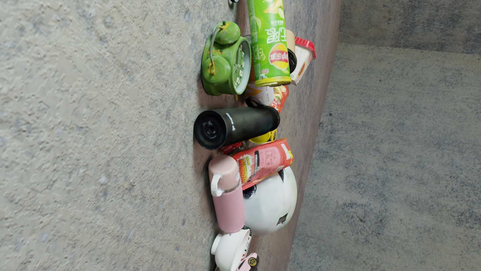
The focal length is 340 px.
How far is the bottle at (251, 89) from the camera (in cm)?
76.8
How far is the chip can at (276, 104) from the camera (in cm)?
93.7
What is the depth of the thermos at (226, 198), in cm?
72.9
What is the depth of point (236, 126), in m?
0.652
